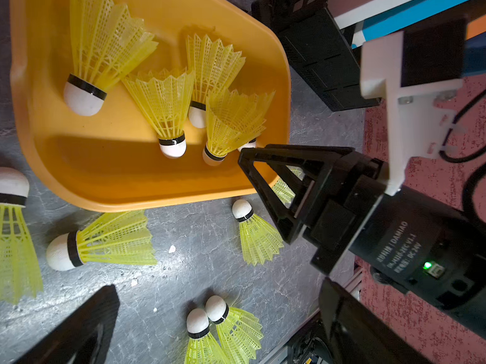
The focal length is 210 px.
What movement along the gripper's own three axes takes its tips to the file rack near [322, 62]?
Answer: 16.4 centimetres right, 8.5 centimetres up, 31.3 centimetres forward
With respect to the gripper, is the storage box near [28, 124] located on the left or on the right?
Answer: Left
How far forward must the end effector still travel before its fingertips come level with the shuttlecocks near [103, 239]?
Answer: 6.4 centimetres
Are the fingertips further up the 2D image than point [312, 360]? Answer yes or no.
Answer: Yes
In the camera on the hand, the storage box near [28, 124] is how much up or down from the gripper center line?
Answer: 6.0 centimetres up
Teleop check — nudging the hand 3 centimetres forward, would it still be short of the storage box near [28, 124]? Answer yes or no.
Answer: Yes
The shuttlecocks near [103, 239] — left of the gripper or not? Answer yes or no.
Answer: Yes
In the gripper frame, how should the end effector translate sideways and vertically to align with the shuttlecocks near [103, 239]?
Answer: 9.1 centimetres left, 2.9 centimetres down
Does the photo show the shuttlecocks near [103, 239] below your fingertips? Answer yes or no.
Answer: No
